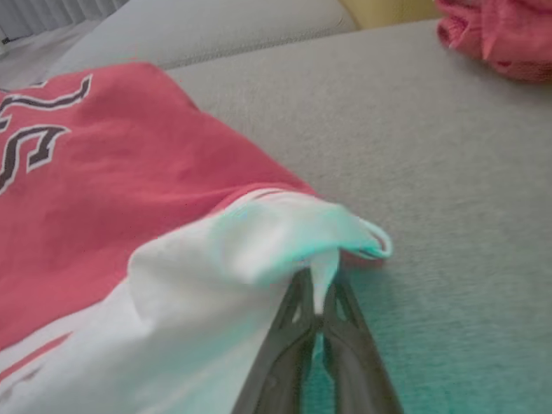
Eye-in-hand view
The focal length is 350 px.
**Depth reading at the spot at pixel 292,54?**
31.7 cm

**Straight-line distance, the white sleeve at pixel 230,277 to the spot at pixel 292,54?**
26.8 cm

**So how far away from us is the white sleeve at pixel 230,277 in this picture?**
9.8 cm

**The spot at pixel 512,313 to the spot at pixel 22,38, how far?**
463.6 cm

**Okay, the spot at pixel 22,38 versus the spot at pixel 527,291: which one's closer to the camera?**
the spot at pixel 527,291

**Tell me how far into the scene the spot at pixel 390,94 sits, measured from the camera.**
21.8 cm

